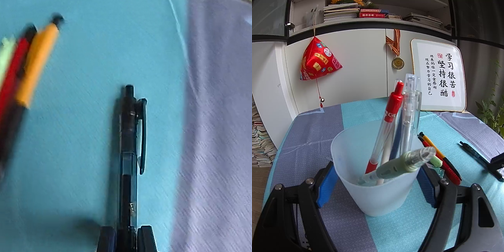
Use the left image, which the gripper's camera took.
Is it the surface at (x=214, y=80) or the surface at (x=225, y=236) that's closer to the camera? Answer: the surface at (x=225, y=236)
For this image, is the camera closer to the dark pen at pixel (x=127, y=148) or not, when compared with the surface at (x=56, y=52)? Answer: yes
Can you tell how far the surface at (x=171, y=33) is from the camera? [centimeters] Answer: about 18.3 centimeters
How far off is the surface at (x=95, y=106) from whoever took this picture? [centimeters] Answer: about 15.9 centimeters
